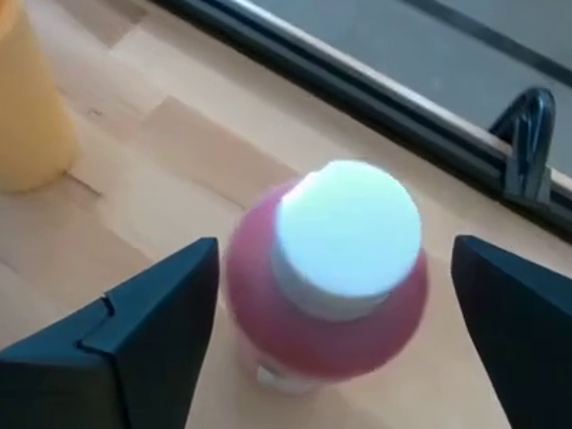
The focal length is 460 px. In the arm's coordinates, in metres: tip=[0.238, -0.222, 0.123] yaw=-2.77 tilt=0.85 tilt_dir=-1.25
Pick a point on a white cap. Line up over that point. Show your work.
White cap: pixel (348, 235)
Going straight down, the gripper lands at: (348, 259)
Offset right in the picture ≈ -0.004 m
Offset up in the picture ≈ -0.004 m
Picture right, in the arm's axes = (cos(yaw), sin(yaw)) = (cos(-2.77), sin(-2.77)) = (-0.932, -0.363)
Picture up, in the arm's axes = (-sin(yaw), cos(yaw)) = (0.363, -0.932)
Move = offset right * picture right + offset up * picture up = -0.004 * (-0.932, -0.363) + (-0.004) * (0.363, -0.932) = (0.002, 0.005) m
Target = tip + move = (0.238, -0.222) + (0.002, 0.005) = (0.240, -0.217) m
Length of the move = sqrt(0.002^2 + 0.005^2) = 0.005 m
Already lined up (within 0.02 m)? 0.005 < 0.02, so yes
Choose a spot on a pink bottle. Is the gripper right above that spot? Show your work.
Pink bottle: pixel (325, 278)
Going straight down, the gripper lands at: (348, 259)
Offset right in the picture ≈ -0.008 m
Offset up in the picture ≈ -0.012 m
Picture right, in the arm's axes = (cos(yaw), sin(yaw)) = (cos(-2.77), sin(-2.77)) = (-0.932, -0.363)
Picture up, in the arm's axes = (-sin(yaw), cos(yaw)) = (0.363, -0.932)
Move = offset right * picture right + offset up * picture up = -0.008 * (-0.932, -0.363) + (-0.012) * (0.363, -0.932) = (0.003, 0.014) m
Target = tip + move = (0.238, -0.222) + (0.003, 0.014) = (0.241, -0.208) m
Length of the move = sqrt(0.003^2 + 0.014^2) = 0.014 m
Lined up (within 0.02 m)? 0.014 < 0.02, so yes
